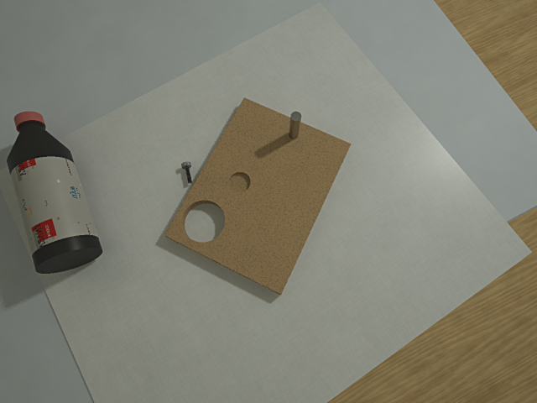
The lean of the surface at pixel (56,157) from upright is 36 deg.
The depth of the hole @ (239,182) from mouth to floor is 5 millimeters.
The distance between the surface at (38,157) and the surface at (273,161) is 260 millimeters.
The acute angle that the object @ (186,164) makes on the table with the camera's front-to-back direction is 15 deg.
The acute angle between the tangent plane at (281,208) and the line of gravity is 90 deg.
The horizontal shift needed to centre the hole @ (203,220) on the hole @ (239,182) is 63 millimeters.
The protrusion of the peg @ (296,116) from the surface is 45 millimeters.
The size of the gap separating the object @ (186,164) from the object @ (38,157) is 114 millimeters.
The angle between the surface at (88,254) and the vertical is 0 deg.
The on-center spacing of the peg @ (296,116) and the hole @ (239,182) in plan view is 91 millimeters.
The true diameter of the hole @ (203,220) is 50 millimeters.
